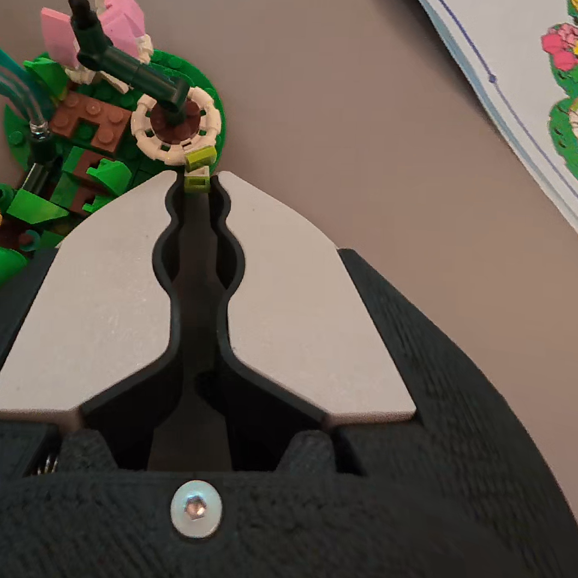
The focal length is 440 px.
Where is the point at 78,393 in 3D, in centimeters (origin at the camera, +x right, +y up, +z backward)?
(-3.2, -1.5, -6.5)

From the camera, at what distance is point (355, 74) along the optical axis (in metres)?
0.17

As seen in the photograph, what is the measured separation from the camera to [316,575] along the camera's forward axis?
0.174ft

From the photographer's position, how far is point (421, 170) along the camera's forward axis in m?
0.17

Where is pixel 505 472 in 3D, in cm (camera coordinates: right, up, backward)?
(2.6, -2.2, -7.0)

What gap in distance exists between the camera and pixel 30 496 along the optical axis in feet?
0.17

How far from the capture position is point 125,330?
75 mm

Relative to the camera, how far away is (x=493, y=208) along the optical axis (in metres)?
0.17

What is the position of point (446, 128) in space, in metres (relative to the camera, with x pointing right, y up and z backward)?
(0.058, 0.062, -0.172)

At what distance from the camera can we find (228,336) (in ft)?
0.26

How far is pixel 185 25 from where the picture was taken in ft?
0.50

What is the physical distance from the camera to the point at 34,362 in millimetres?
68
